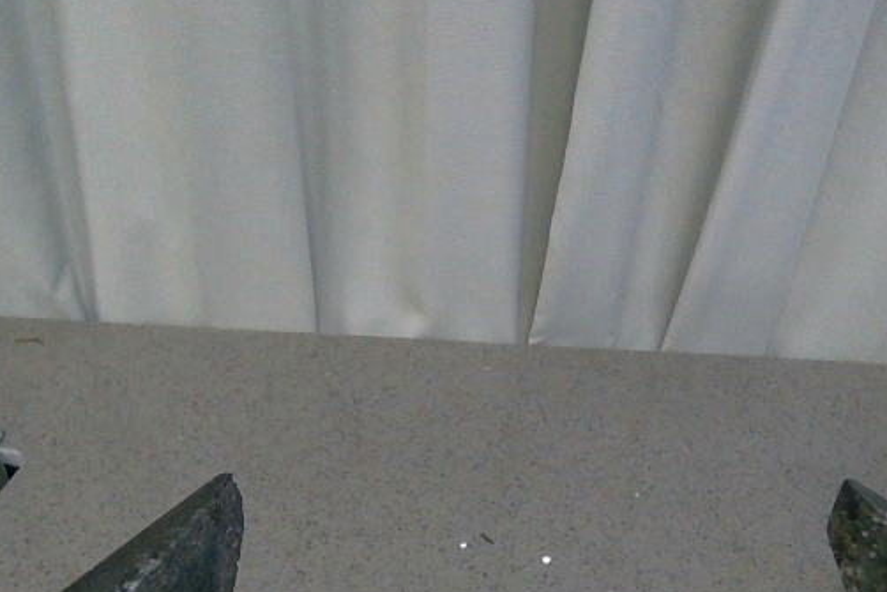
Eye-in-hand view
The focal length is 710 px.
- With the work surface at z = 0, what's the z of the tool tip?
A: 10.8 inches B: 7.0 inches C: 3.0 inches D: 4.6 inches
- A
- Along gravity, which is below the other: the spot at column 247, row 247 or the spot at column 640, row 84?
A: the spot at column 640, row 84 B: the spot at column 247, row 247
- B
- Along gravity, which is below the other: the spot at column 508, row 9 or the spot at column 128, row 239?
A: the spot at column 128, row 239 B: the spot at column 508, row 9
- A
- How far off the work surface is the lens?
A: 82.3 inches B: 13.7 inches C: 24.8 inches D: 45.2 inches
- B
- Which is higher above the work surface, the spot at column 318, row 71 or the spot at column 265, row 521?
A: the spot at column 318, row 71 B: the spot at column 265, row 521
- A
